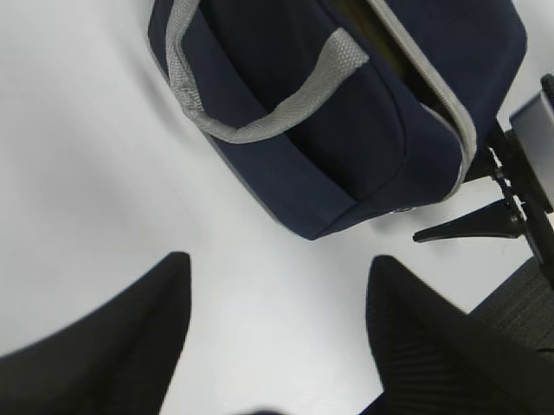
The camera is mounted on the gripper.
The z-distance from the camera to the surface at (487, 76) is 0.224 meters.
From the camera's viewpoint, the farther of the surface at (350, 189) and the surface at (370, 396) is the surface at (370, 396).
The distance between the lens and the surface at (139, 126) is 0.402 meters.
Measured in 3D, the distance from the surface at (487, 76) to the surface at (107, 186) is 0.312 meters.
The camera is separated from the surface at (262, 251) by 0.404 meters.
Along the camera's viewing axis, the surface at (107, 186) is 0.385 meters out.
